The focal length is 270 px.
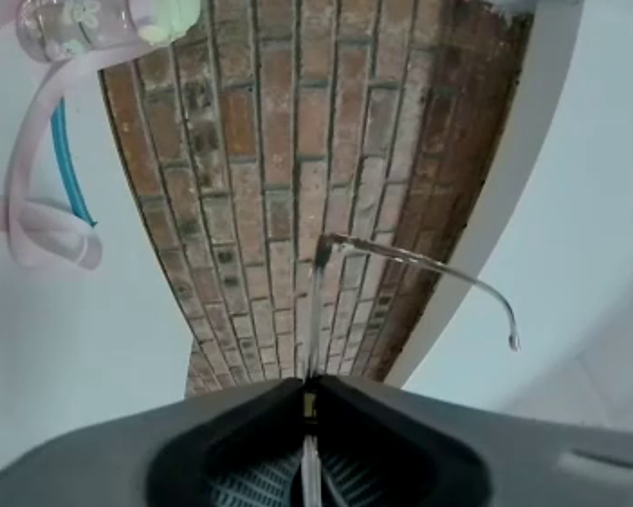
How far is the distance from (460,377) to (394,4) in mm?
1185

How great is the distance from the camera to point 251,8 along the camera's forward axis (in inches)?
11.48

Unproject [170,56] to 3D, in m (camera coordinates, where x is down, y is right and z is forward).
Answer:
(-0.282, -0.208, 0.310)

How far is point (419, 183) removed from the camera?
21.00 inches

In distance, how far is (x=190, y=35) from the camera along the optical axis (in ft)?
0.98

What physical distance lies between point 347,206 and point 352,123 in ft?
0.55

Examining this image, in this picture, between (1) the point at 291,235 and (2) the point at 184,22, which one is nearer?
(2) the point at 184,22

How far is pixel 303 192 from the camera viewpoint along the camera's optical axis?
50.4 centimetres

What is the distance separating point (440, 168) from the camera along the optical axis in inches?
20.37

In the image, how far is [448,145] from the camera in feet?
1.59

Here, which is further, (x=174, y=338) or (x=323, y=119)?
(x=174, y=338)

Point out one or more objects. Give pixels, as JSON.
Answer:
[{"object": "glasses", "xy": [421, 260]}]

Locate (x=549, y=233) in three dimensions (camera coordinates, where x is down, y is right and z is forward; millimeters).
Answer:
(-40, 481, 465)

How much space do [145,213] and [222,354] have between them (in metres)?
0.56

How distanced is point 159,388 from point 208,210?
0.40m

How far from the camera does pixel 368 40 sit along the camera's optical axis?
345 millimetres

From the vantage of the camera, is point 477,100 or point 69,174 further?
point 477,100

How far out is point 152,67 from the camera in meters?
0.31
